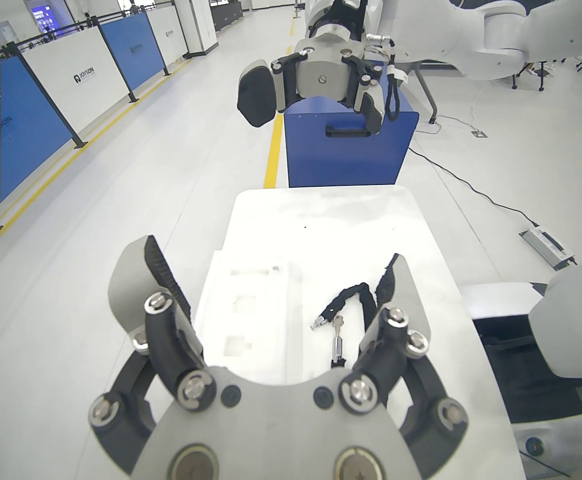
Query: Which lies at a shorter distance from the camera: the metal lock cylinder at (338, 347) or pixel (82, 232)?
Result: The metal lock cylinder at (338, 347).
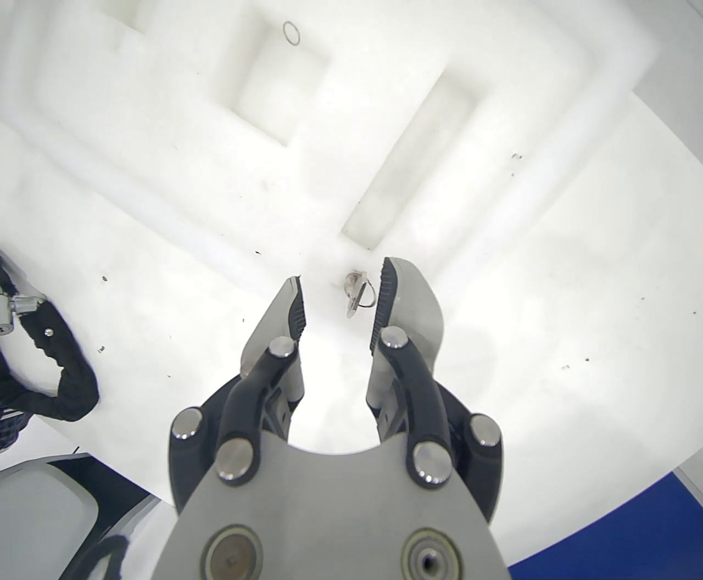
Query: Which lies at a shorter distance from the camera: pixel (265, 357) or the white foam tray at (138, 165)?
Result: Pixel (265, 357).
